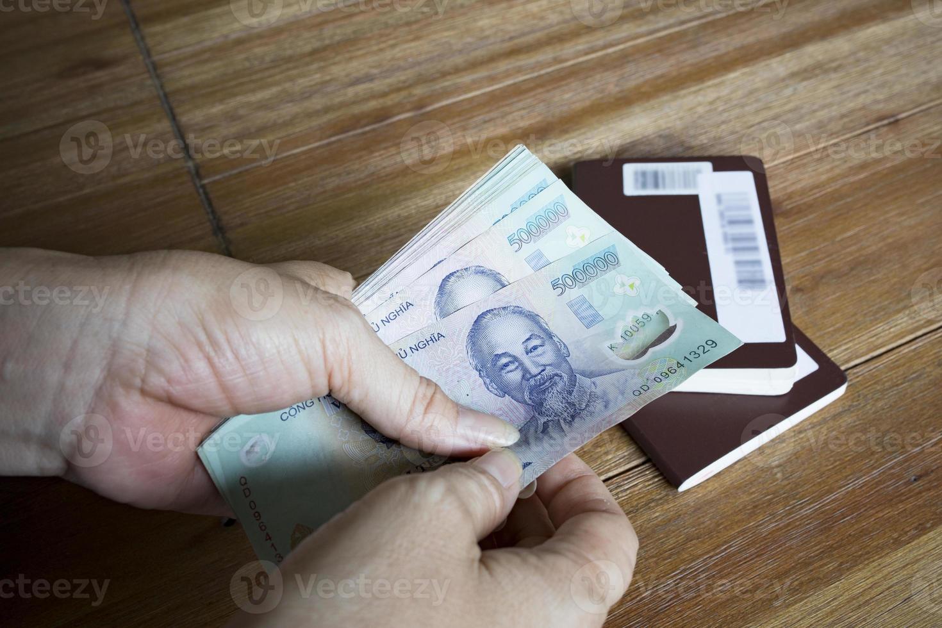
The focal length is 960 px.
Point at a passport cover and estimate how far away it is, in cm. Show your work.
Pixel: (687, 239)
Opposite edges: (595, 160), (795, 354)
Size in the image = sqrt((795 - 595)^2 + (354 - 160)^2) = 279 px
Actual size ≈ 11.3 cm
Depth = focal length * actual size / size in the image = 960 * 11.3 / 279 = 38.9 cm
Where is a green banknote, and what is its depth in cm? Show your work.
Pixel: (493, 367)
Opposite edges: (225, 495), (689, 303)
Size in the image = sqrt((689 - 225)^2 + (495 - 303)^2) = 502 px
Actual size ≈ 17.7 cm
Depth = focal length * actual size / size in the image = 960 * 17.7 / 502 = 33.8 cm
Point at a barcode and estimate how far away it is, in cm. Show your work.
Pixel: (741, 240)
Opposite edges: (729, 193), (755, 289)
Size in the image = sqrt((755 - 729)^2 + (289 - 193)^2) = 99 px
Actual size ≈ 3.9 cm
Depth = focal length * actual size / size in the image = 960 * 3.9 / 99 = 37.8 cm
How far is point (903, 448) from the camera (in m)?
0.34
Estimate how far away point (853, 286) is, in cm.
38.3
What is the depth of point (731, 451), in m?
0.33
